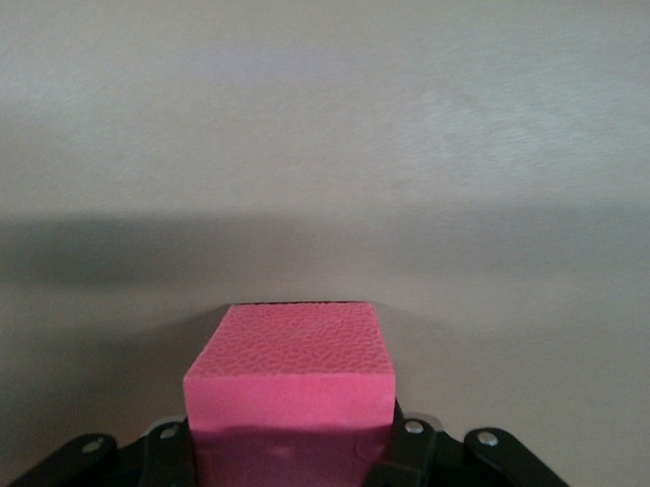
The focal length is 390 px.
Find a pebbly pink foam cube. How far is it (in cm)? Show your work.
Location: (289, 386)
Edges: (185, 394), (394, 394)
Size in the image = 394 - 185 = 209 px
Physical size ~ 5.7 cm
Depth = focal length * physical size / size in the image = 390 * 5.7 / 209 = 10.6 cm
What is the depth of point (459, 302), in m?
0.173
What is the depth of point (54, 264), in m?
0.168
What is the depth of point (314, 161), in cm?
16.4
